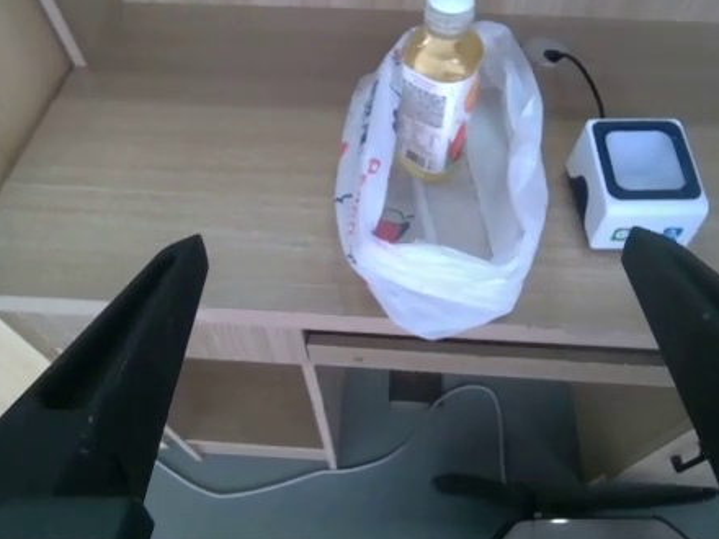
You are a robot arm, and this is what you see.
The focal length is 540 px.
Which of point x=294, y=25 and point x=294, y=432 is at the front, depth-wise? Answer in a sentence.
Point x=294, y=25 is nearer.
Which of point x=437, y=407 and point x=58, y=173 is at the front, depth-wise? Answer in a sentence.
Point x=58, y=173 is nearer.
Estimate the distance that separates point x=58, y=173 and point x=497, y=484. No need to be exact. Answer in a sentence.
I get 0.89 m.
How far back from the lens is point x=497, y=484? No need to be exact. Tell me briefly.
Roughly 1.02 m from the viewpoint.
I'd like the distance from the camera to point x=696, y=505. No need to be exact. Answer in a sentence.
The depth is 1.07 m.
